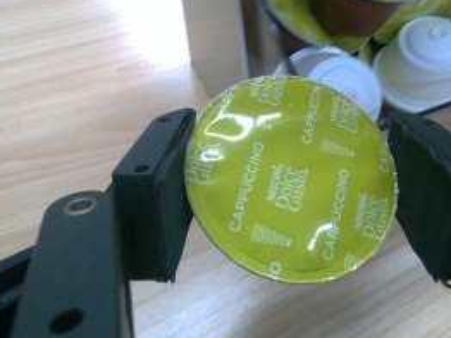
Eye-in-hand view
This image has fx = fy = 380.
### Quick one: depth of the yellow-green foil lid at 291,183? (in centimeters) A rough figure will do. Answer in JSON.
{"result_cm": 8}

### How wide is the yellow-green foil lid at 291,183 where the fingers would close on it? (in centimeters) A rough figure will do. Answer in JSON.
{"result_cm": 5}

